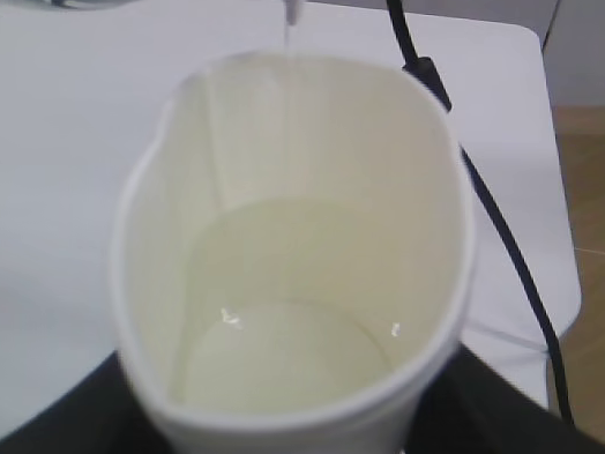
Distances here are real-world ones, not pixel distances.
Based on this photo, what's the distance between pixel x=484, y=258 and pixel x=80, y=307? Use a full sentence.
The vector from pixel x=484, y=258 to pixel x=80, y=307 has a length of 23.9 centimetres.
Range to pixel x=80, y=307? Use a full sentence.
From the viewpoint of this photo, pixel x=80, y=307 is 31.8 centimetres away.
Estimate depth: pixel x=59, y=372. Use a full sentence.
The estimated depth of pixel x=59, y=372 from the camera is 28.8 centimetres.
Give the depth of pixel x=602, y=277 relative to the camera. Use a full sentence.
Measured from the camera, pixel x=602, y=277 is 121.8 centimetres away.
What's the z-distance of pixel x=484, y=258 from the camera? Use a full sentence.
Pixel x=484, y=258 appears at a camera distance of 35.1 centimetres.
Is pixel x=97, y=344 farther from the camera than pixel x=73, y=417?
yes
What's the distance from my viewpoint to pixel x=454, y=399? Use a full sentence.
Seen from the camera, pixel x=454, y=399 lies at a depth of 8.7 centimetres.
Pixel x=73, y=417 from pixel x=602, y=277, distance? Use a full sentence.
Taking depth into account, pixel x=73, y=417 and pixel x=602, y=277 are 131.4 centimetres apart.
